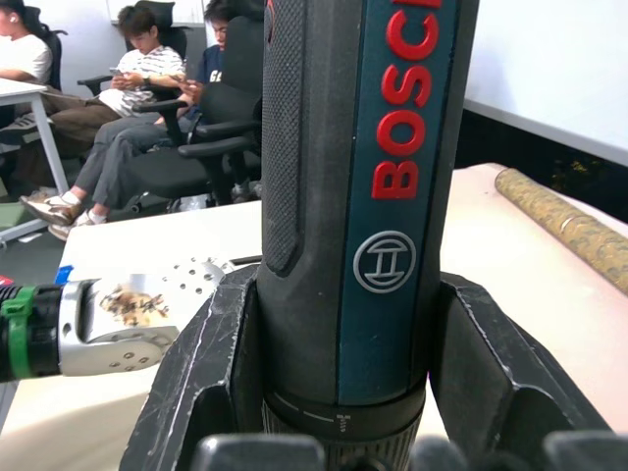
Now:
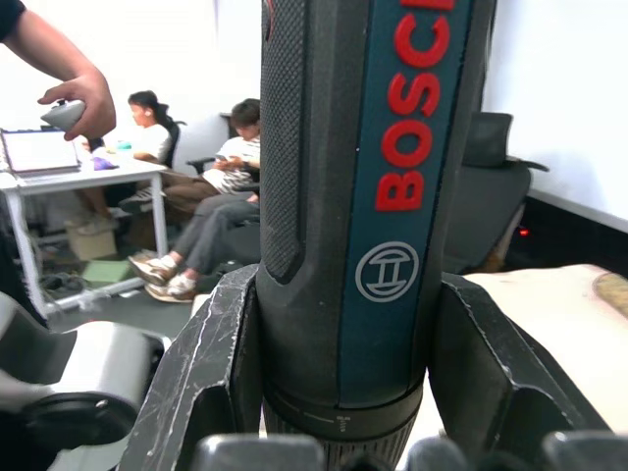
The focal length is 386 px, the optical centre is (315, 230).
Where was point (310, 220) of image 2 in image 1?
moved
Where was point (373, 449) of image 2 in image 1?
on the gripper
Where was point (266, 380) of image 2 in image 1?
on the gripper
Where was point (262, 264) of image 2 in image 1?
on the gripper
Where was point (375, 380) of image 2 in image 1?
on the gripper
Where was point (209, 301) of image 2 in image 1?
on the gripper
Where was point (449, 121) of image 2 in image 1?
on the gripper
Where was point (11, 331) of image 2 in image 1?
out of view
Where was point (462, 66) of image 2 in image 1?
on the gripper
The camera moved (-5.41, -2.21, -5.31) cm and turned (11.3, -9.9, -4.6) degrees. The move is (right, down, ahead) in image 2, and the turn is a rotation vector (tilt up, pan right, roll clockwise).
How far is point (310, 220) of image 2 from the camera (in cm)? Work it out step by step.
In image 1: it moved, so can't triangulate
Depth: about 6.1 cm
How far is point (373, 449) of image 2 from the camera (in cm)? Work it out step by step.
In image 1: it moves with the camera, so can't triangulate
Depth: about 8.0 cm
